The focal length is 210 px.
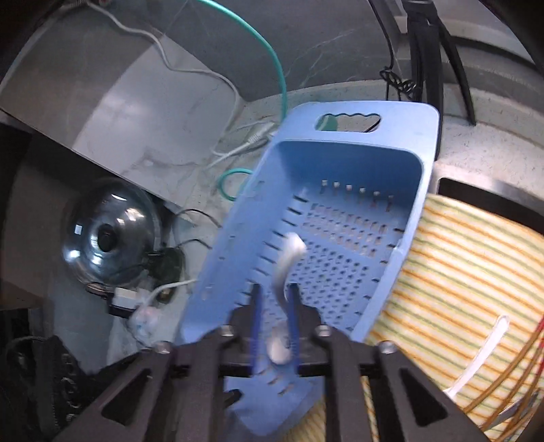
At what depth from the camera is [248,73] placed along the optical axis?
1.075 feet

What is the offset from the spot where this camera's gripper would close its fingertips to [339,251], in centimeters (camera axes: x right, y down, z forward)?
(7.0, -2.0, 8.8)

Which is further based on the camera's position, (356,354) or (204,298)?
(204,298)

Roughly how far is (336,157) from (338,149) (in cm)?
1.5

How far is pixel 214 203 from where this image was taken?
42.2 cm

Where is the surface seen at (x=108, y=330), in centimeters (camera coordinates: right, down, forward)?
(-60.7, 35.1, 53.8)

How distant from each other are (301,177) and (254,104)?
29.1cm

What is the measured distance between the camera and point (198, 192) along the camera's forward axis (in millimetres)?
420

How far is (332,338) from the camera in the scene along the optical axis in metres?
0.075

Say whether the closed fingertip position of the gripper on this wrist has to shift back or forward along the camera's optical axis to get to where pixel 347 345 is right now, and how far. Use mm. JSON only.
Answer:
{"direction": "back", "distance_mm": 59}

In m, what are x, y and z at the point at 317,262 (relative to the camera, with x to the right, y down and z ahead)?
(0.049, 0.030, 0.230)

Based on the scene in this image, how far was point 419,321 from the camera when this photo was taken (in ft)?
0.403

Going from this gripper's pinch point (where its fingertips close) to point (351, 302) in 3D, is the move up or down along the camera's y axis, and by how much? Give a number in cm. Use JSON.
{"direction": "down", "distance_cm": 2.9}

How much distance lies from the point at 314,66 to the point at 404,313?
354 millimetres

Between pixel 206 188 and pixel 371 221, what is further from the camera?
pixel 206 188

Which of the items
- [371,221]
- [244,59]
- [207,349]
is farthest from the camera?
[244,59]

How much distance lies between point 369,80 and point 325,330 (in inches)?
13.08

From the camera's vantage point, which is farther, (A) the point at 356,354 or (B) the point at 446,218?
(B) the point at 446,218

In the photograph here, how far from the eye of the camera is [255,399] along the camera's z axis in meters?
0.170

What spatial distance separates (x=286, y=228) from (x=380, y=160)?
0.145 meters

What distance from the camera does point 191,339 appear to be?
213 millimetres

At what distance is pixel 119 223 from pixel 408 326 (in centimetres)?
59.7

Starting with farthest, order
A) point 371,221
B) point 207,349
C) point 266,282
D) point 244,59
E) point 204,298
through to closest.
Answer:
point 244,59 > point 266,282 > point 204,298 > point 371,221 > point 207,349

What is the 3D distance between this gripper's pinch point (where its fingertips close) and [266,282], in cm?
13.4

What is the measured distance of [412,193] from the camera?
0.160 m

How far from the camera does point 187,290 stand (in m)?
0.380

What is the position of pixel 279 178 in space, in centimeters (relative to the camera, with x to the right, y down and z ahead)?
(0.8, -7.1, 25.2)
